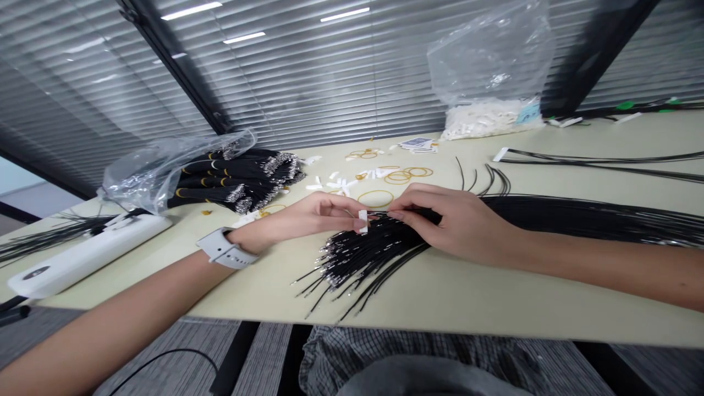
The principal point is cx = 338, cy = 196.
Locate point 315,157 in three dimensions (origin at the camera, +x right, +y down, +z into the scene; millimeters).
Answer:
(-63, -145, 484)

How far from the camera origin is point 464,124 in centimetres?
42.4

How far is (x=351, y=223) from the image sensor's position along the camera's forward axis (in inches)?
6.98

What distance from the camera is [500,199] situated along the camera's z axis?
0.709ft

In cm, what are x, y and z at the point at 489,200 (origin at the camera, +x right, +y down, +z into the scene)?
(19.0, 0.6, 21.8)

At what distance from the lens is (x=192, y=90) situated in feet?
1.675

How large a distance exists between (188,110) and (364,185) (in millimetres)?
735

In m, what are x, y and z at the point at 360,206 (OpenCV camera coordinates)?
(0.025, 0.015, 0.195)

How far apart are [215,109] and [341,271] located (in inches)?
28.76

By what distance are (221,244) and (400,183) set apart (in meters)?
0.274

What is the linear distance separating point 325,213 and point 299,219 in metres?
0.055

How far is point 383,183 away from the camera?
308mm

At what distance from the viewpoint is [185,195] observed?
1.054 ft

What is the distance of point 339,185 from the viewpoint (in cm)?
32.2

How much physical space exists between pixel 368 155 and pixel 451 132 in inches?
9.01

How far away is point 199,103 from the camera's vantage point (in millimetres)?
537

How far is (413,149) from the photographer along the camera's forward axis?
0.430 m
